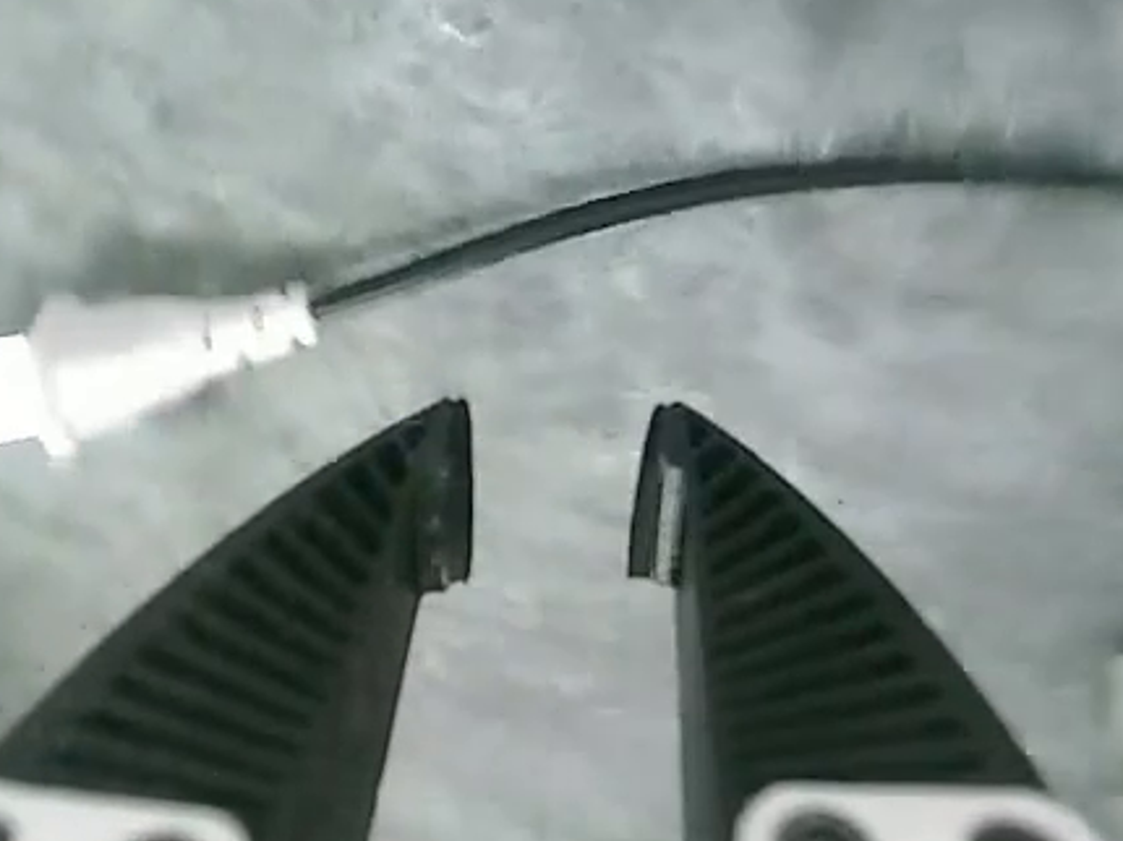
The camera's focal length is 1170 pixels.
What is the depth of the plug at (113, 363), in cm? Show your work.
Physical size ≈ 1.9 cm
Opposite edges: (84, 300), (139, 419)
Size in the image = √((139 - 84)² + (419 - 300)²) = 131 px
Distance = focal length × physical size / size in the image = 1170 × 1.9 / 131 = 17.0 cm
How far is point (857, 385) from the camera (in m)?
0.182
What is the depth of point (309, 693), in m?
0.088
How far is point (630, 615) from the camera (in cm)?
20.6
